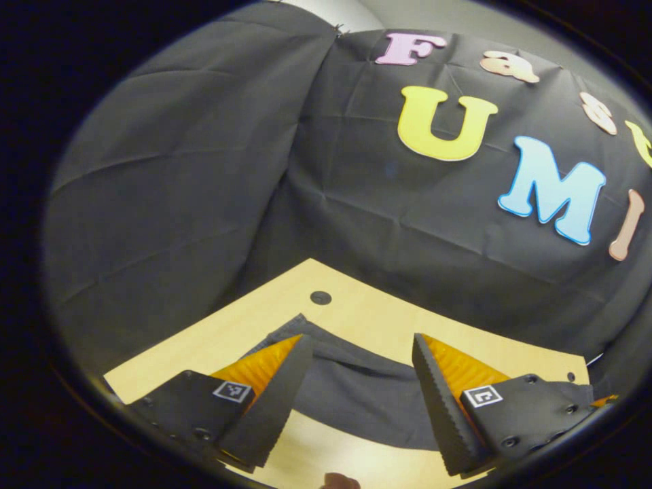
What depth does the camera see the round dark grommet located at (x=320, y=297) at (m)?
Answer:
0.61
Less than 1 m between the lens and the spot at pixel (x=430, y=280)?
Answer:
Yes
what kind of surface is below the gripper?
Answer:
a light wood-look table
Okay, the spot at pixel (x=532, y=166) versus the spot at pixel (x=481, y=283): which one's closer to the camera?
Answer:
spot at pixel (x=532, y=166)
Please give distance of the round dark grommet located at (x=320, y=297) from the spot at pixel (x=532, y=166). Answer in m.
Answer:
0.84
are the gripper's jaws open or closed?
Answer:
the jaws are open, with a gap between them.
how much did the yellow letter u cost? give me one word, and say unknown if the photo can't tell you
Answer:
unknown
